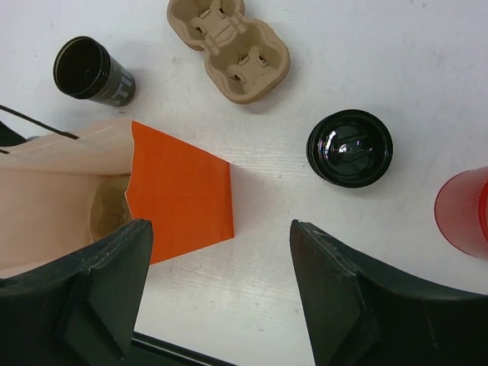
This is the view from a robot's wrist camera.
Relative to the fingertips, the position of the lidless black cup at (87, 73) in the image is higher.
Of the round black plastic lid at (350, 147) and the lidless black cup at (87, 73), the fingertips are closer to the round black plastic lid.
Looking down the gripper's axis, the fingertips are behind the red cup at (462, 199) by 4.0 in.
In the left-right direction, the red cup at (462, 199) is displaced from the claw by 9.6 in right.
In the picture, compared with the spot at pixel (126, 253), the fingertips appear higher.
